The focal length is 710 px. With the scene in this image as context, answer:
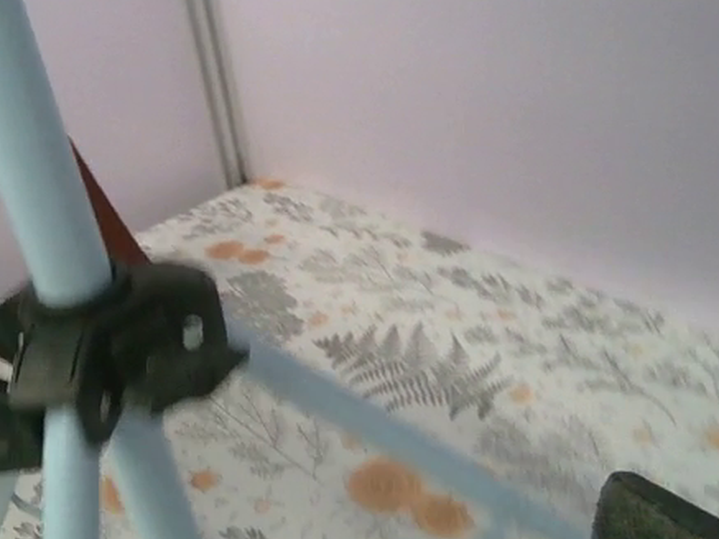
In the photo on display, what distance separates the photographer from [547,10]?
53.2 centimetres

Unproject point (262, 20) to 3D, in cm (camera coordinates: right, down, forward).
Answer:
(-10.8, -27.5, 77.1)

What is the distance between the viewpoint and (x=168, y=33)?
2.645 ft

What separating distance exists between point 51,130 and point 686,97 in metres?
0.452

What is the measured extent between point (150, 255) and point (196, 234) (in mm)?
59

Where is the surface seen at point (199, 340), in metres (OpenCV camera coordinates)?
(-0.039, 0.018, 0.170)

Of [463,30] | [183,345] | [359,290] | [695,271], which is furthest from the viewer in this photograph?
[359,290]

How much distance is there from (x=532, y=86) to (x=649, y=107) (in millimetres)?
91

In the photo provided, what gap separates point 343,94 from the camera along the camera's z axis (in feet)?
2.397

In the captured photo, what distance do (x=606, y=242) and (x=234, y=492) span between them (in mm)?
342

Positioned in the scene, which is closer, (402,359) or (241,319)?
(402,359)

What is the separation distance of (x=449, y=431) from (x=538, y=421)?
0.058 meters

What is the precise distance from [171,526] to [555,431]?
1.156 feet

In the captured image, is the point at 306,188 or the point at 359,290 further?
the point at 306,188

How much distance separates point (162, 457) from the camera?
171 mm

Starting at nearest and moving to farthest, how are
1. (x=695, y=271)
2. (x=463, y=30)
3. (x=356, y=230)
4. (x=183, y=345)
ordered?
(x=183, y=345), (x=695, y=271), (x=463, y=30), (x=356, y=230)

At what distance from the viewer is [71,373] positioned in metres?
0.145

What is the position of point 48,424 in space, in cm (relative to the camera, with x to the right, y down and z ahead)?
(-6.9, 3.5, 14.8)

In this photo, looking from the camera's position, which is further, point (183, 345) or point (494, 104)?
point (494, 104)

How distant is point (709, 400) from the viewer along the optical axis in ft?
1.615

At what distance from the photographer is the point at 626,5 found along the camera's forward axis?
1.609 ft

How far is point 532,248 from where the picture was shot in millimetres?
641

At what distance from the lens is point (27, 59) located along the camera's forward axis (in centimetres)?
12.8
